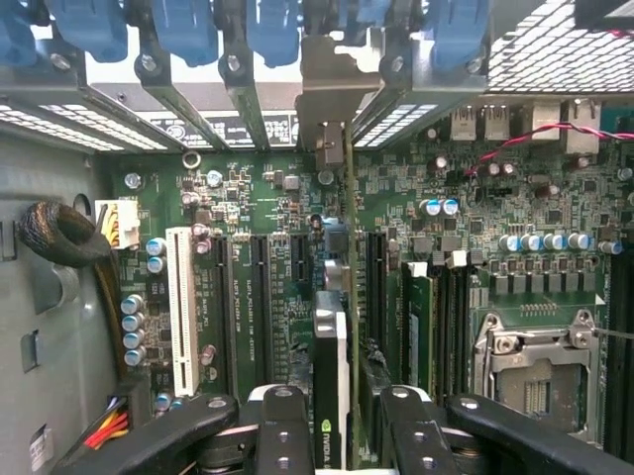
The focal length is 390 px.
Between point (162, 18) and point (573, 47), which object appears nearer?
point (162, 18)

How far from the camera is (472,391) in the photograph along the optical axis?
0.220 metres

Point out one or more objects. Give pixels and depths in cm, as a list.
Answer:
- gpu [332, 371]: 13.2 cm
- green motherboard [247, 189]: 20.5 cm
- processor socket [540, 371]: 22.3 cm

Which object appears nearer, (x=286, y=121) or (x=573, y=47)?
(x=573, y=47)

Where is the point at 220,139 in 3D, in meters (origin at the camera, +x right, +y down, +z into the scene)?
(-0.043, -0.046, 0.175)

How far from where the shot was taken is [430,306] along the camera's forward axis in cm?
18.9

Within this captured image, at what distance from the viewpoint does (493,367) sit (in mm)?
218

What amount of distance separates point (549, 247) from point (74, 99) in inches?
9.04

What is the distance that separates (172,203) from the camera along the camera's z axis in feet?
0.665

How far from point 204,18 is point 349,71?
0.036 metres

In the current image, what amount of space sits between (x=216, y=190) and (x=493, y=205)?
0.496 ft

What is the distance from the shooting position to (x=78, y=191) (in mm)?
181

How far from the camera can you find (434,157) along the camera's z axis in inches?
8.18

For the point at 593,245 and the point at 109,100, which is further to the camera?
the point at 593,245

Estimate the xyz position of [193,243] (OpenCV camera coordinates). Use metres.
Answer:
(-0.063, 0.001, 0.201)

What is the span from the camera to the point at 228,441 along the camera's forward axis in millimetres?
90

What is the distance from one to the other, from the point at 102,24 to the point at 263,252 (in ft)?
0.444

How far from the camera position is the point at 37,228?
0.138 m
